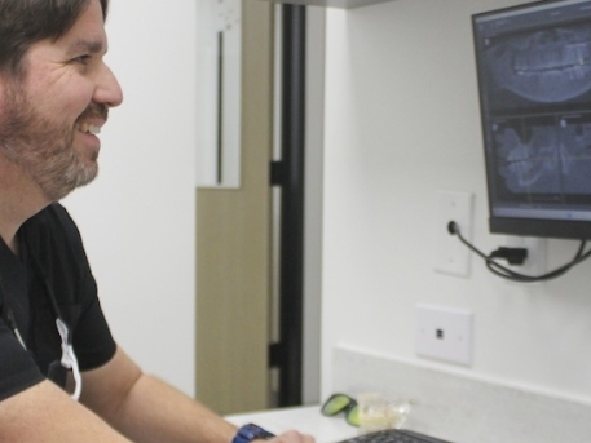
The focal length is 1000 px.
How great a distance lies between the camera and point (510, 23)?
1.49 meters

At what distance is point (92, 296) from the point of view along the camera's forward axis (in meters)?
1.56

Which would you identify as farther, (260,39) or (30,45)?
(260,39)

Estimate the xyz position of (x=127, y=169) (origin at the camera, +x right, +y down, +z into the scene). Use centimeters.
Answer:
(-39, -12, 233)

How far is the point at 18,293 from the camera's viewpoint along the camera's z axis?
132cm

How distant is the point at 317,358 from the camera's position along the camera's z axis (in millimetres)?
4021

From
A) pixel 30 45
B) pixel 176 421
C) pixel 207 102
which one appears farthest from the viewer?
pixel 207 102

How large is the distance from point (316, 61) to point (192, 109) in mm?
1551

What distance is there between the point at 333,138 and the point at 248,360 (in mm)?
2003

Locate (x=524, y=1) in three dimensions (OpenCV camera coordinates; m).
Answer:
(0.37, -0.35, 1.63)

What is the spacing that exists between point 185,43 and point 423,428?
1.12 metres

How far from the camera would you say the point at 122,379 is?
1613mm

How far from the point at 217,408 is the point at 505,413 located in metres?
2.31

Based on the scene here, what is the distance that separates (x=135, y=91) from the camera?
2332 mm

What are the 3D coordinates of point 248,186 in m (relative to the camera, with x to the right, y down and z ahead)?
(-0.18, -0.13, 3.87)

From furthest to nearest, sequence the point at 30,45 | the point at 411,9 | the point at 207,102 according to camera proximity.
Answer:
the point at 207,102
the point at 411,9
the point at 30,45

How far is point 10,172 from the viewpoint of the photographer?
4.17ft

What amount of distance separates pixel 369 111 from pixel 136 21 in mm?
677

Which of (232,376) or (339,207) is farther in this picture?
(232,376)

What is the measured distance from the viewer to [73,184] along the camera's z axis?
1315mm

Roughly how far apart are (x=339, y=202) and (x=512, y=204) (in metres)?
0.56

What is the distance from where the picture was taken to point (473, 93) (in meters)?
1.73

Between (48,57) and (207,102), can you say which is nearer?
(48,57)
